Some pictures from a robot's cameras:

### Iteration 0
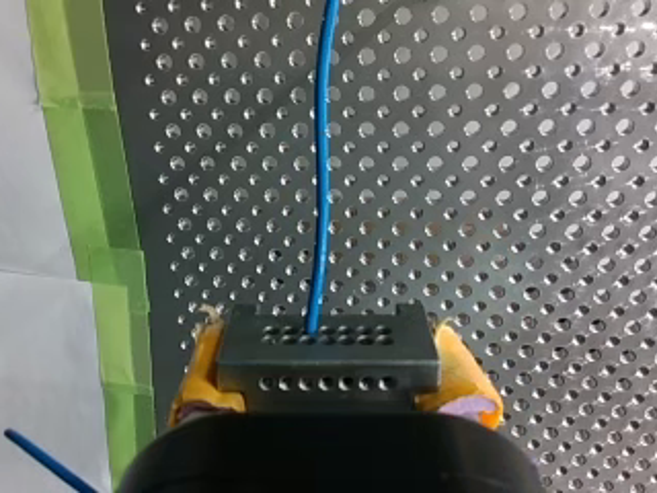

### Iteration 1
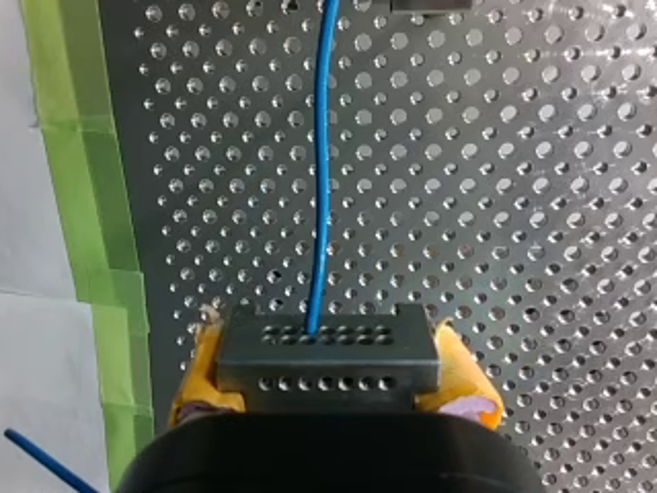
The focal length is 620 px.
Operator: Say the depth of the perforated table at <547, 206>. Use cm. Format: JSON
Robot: {"value_cm": 35.8}
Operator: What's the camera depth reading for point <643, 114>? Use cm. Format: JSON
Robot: {"value_cm": 33.5}
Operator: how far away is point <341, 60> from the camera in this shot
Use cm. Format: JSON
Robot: {"value_cm": 35.0}
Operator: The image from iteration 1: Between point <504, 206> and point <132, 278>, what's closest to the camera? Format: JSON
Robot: {"value": "point <504, 206>"}
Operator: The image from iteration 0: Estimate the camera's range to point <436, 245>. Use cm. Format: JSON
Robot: {"value_cm": 38.1}
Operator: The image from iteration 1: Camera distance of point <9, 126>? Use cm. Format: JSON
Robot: {"value_cm": 39.6}
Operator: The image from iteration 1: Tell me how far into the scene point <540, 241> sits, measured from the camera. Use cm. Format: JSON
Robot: {"value_cm": 36.5}
